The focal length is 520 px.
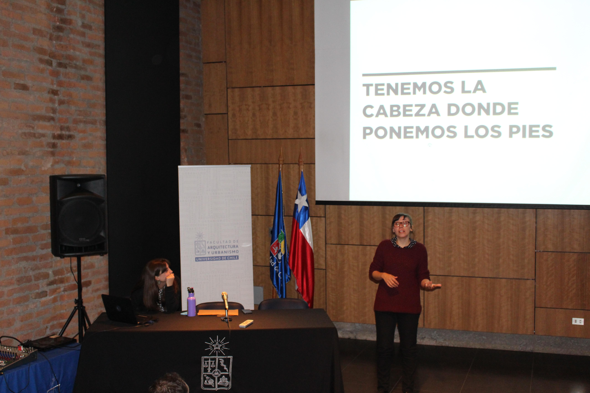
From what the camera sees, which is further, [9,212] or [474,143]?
[474,143]

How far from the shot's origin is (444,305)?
542 cm

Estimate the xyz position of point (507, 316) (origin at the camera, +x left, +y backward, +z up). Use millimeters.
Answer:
(-2157, -5246, -1221)

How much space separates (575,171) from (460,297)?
1.66 metres

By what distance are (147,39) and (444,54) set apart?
3.04 m

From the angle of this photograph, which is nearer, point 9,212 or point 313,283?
point 9,212

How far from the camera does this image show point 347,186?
18.2 ft

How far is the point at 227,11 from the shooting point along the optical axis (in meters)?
5.99

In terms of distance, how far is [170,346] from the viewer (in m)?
3.51

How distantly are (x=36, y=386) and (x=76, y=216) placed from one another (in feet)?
4.11

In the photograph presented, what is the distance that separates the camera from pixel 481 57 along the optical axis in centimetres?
505

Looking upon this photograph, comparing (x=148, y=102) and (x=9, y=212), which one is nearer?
(x=9, y=212)

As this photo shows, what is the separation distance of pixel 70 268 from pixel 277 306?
1.86 meters

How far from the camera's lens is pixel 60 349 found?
12.6 ft

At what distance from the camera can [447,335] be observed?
5.52 meters

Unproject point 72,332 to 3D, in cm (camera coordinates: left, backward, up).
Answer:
(201, -467, -123)

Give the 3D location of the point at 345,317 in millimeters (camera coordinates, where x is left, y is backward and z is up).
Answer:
(-562, -5766, -1352)

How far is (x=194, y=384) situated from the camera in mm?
3510

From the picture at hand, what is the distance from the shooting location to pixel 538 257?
16.8 feet

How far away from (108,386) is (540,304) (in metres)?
4.05

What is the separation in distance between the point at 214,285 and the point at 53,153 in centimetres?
197
